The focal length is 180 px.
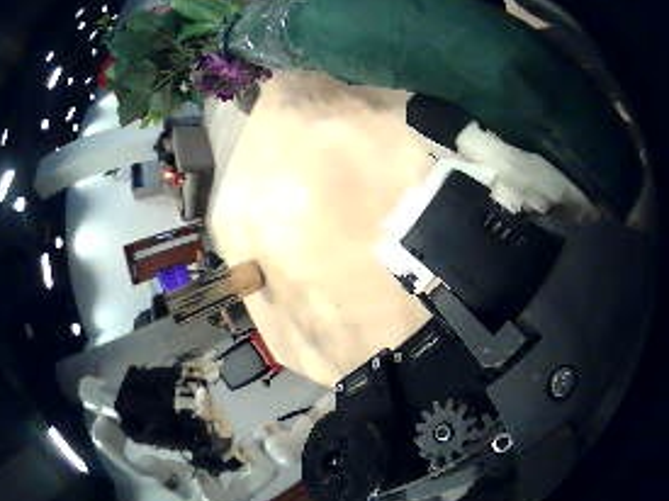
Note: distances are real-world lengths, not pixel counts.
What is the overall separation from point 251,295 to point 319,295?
1.386 ft

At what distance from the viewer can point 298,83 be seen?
228mm

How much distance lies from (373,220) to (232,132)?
2172 millimetres

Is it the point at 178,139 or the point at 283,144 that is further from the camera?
the point at 178,139

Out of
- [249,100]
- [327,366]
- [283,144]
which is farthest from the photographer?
[249,100]

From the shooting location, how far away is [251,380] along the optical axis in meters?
1.528

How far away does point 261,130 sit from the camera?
0.321 meters

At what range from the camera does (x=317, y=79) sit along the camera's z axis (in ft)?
0.676

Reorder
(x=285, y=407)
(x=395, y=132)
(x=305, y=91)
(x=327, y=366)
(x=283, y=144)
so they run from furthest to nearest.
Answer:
(x=285, y=407) → (x=327, y=366) → (x=283, y=144) → (x=305, y=91) → (x=395, y=132)

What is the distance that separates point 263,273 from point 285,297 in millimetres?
106

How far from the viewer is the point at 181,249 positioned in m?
3.093

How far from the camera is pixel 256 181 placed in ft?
1.280

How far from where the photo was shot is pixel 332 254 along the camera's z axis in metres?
0.311

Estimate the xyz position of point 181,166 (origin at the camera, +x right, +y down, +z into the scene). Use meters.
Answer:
(-1.932, -1.049, 1.732)

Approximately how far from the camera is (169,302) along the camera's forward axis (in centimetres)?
33.5

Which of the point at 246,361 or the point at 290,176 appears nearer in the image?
the point at 290,176

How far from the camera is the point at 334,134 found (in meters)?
0.229

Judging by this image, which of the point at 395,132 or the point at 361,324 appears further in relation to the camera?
the point at 361,324

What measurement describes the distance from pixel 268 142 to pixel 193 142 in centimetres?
274.0

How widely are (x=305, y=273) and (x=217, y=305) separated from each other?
0.896ft

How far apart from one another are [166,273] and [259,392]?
1632mm

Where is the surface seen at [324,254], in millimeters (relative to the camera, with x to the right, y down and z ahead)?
(-17, 7, 323)

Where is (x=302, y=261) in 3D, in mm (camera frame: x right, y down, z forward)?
(-64, 23, 372)
